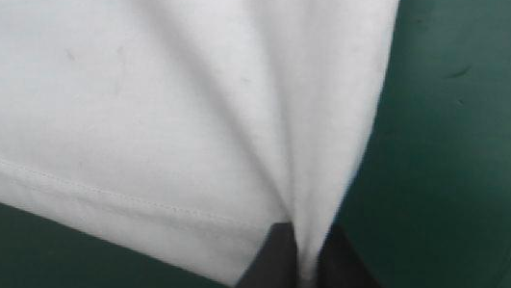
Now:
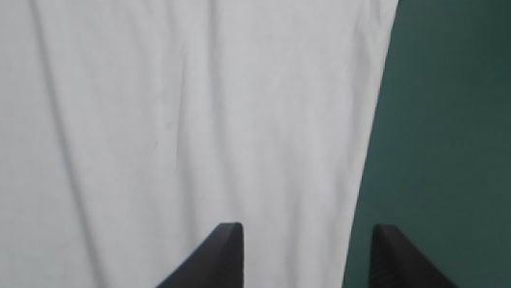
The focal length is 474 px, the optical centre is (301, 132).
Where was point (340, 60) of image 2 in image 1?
out of view
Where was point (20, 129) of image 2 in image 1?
out of view
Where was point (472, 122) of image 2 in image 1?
out of view
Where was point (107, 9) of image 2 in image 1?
out of view
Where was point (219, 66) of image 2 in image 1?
out of view
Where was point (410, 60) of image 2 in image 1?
out of view
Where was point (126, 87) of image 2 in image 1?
out of view
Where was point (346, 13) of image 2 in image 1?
out of view
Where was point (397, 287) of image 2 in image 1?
on the gripper
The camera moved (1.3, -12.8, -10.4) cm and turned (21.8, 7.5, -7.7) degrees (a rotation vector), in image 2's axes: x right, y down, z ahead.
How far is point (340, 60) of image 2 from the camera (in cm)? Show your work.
Same point in image 1: out of view, so can't triangulate
Depth by eye ≈ 34.7 cm
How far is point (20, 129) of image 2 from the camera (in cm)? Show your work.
Same point in image 1: out of view, so can't triangulate
Depth by eye ≈ 34.9 cm
